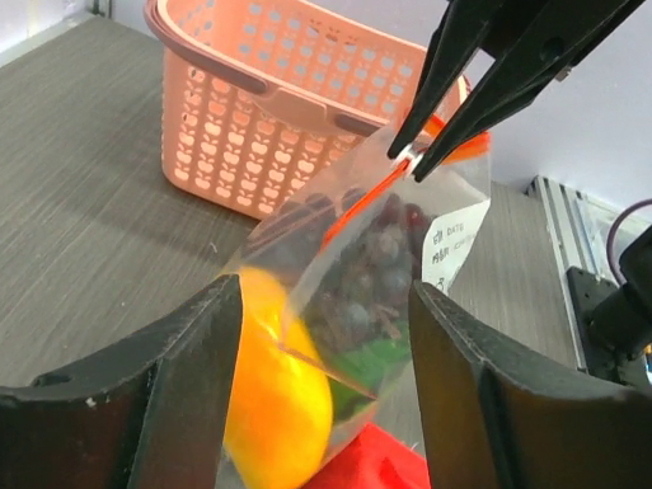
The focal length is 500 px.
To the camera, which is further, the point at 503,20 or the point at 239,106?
the point at 239,106

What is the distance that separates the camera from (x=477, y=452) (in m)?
0.083

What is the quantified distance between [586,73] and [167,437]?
30.45 inches

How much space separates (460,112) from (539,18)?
47 millimetres

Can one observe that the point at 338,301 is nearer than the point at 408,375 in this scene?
Yes

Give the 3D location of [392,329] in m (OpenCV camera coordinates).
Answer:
(0.035, 0.044, 0.261)

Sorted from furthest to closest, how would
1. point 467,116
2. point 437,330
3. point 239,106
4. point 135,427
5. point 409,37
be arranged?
point 409,37
point 239,106
point 467,116
point 437,330
point 135,427

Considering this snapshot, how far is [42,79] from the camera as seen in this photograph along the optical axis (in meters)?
0.560

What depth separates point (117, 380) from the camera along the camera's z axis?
0.247ft

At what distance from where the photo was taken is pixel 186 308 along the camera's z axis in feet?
0.387

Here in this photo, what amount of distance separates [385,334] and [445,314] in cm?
15.3

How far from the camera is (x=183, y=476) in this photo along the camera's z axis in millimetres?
93

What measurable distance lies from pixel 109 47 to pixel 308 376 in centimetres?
58.3

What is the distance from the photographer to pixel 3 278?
38.4 centimetres

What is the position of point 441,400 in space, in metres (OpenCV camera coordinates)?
(0.025, 0.034, 0.108)

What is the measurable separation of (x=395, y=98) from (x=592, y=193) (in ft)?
1.448

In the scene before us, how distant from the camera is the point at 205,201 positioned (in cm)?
51.2

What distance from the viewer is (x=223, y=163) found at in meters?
0.460

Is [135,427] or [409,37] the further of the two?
[409,37]

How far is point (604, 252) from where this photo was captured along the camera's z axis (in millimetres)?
703

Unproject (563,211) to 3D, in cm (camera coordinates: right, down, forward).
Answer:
(36.0, -5.0, 74.7)

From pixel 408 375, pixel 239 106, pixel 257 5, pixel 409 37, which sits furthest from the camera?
pixel 409 37

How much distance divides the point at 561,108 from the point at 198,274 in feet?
1.924
